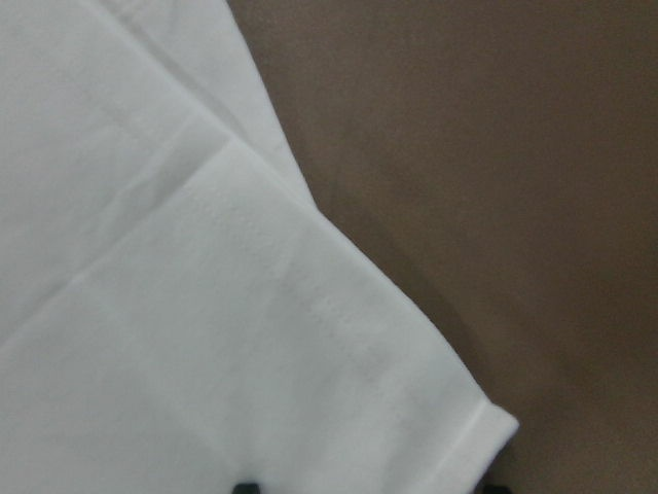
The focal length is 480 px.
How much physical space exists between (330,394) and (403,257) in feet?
0.15

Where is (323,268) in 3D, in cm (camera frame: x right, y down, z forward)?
(-0.2, 0.7, 14.5)

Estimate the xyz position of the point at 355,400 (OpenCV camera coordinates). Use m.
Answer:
(0.007, 0.046, 0.142)

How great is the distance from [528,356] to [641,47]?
0.10 metres

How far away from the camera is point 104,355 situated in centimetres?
14.2

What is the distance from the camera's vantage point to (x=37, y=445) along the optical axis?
0.457ft

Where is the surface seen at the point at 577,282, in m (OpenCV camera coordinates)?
(0.076, 0.011, 0.147)

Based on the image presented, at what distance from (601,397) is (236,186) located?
129 millimetres

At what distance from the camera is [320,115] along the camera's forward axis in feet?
0.49

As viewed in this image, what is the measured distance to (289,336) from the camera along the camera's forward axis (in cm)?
14.3

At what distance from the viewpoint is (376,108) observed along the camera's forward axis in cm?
15.0

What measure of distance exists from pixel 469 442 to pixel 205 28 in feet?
0.49

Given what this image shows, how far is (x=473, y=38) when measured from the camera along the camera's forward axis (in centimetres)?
15.1

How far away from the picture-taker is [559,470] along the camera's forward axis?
143mm

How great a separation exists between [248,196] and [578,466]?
0.424 ft

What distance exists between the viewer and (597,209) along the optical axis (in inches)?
5.84

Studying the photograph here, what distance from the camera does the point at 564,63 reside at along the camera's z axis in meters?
0.15

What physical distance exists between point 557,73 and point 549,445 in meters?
0.12
